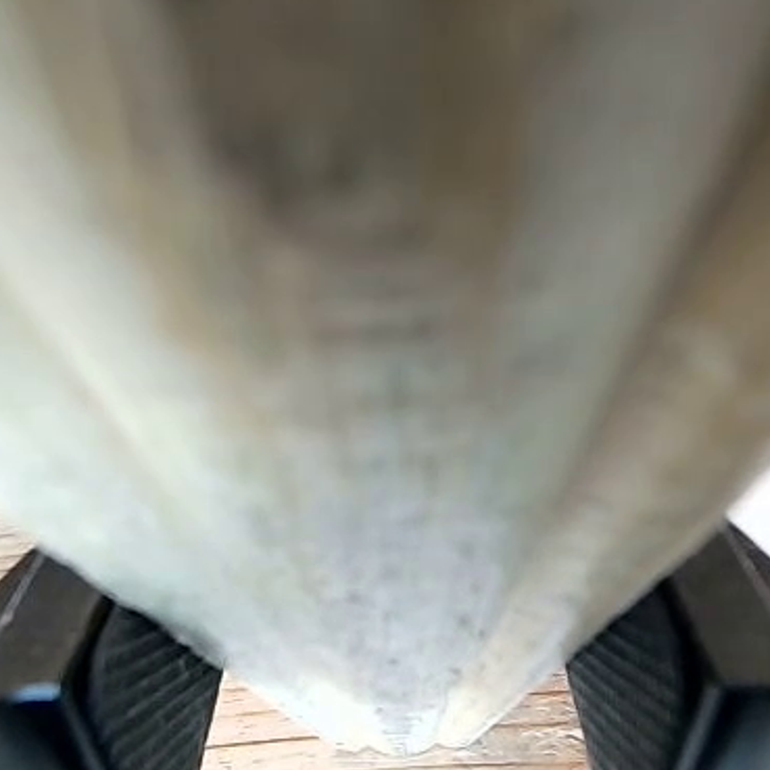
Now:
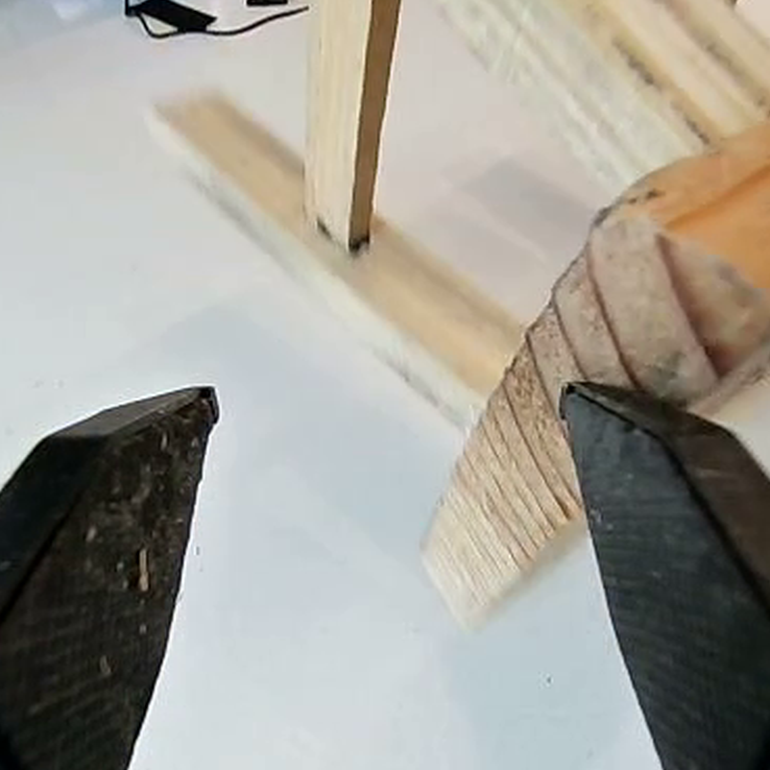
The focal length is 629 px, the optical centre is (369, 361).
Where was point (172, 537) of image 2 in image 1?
on the gripper
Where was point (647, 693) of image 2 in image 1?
on the gripper
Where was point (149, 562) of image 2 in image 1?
on the gripper
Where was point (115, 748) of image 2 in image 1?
on the gripper
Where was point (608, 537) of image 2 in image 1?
on the gripper
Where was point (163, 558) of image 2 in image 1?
on the gripper
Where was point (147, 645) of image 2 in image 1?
on the gripper
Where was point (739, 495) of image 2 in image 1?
on the gripper
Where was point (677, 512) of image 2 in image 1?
on the gripper
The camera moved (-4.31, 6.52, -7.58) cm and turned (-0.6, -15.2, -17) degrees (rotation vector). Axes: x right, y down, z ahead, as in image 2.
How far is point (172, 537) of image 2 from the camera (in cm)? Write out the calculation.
Same point in image 1: it moves with the camera, so can't triangulate
Depth ≈ 8.6 cm
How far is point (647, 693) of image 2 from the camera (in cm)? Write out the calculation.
Same point in image 1: it moves with the camera, so can't triangulate
Depth ≈ 7.5 cm
